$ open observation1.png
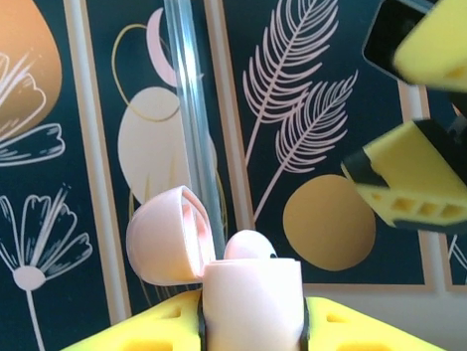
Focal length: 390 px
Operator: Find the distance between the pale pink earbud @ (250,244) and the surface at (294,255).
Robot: 69.4 centimetres
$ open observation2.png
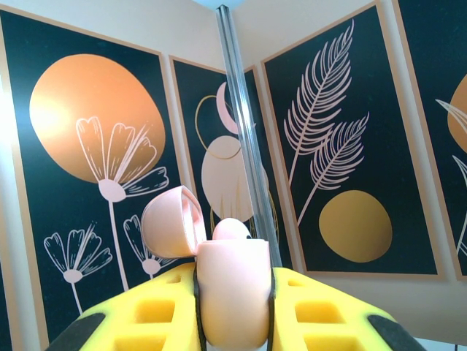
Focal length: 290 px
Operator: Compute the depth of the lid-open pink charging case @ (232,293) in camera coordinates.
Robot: 7.4 centimetres
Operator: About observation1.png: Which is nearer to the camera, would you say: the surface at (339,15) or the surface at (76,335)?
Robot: The surface at (76,335)
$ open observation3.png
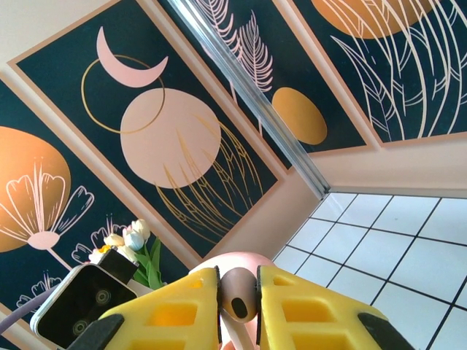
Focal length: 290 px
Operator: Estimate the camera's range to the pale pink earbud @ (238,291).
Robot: 8.4 centimetres
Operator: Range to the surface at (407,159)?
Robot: 58.3 centimetres
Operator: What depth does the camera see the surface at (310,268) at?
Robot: 62.1 centimetres
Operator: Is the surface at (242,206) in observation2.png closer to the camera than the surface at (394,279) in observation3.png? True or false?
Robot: False
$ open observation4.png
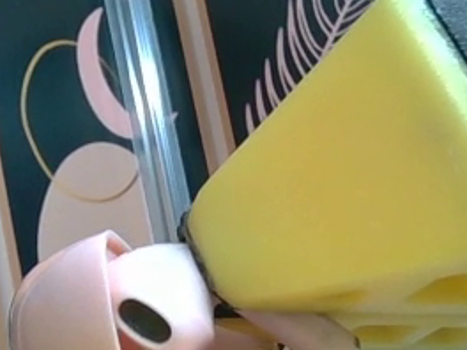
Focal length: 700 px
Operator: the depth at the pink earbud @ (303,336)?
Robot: 8.7 centimetres
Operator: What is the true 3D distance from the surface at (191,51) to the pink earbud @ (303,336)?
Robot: 78.5 centimetres
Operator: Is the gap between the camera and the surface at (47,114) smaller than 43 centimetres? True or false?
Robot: False
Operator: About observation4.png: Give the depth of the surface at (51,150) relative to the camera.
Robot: 73.1 centimetres
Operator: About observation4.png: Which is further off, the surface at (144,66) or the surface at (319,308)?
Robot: The surface at (144,66)
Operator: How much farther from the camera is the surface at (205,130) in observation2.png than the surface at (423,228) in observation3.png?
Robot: 27.1 centimetres
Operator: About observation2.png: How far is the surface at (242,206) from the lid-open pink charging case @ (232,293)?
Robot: 76.8 centimetres
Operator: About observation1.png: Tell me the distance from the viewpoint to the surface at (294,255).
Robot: 76.6 centimetres
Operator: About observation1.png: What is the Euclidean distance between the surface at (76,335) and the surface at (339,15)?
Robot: 66.4 centimetres
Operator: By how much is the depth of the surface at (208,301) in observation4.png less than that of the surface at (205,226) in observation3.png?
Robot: 66.9 centimetres
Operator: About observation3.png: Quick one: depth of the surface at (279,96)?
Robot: 74.4 centimetres
